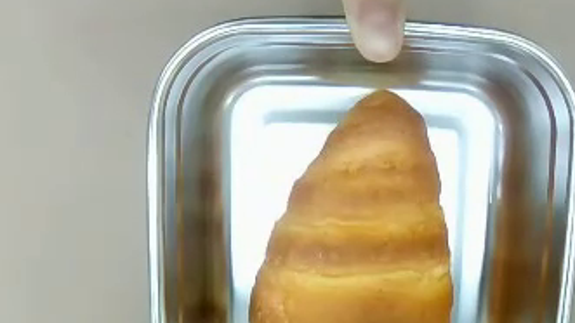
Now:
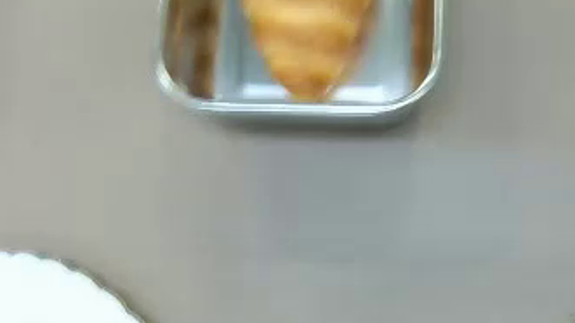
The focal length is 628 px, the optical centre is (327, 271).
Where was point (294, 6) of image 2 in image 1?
out of view
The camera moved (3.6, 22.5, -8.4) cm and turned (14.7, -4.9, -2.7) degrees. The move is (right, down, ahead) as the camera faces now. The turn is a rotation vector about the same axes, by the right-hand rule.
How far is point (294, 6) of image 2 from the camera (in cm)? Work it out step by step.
Match in image 1: out of view, so can't triangulate
Depth: about 27.1 cm
